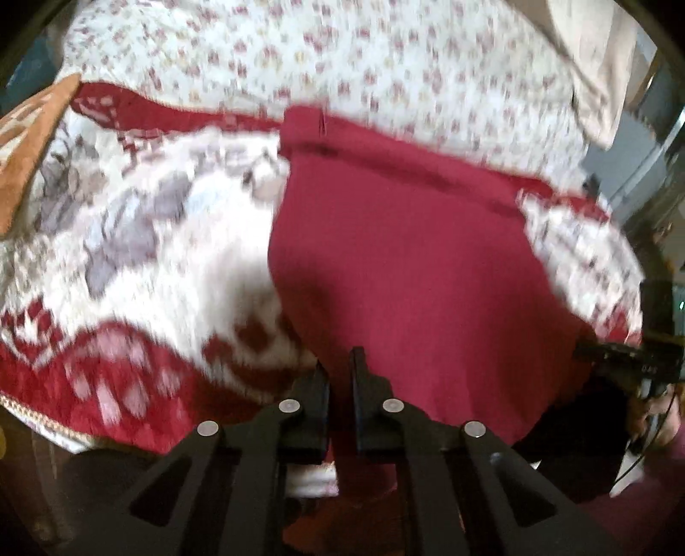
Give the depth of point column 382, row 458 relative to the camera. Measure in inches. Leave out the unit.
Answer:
2.6
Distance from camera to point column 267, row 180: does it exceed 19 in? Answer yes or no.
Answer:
No
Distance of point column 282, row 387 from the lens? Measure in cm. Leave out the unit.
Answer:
15.8
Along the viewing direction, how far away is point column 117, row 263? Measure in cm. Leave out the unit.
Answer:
14.8
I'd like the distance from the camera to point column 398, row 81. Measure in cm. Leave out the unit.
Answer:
39.7
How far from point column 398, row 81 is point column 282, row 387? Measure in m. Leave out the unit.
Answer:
0.550
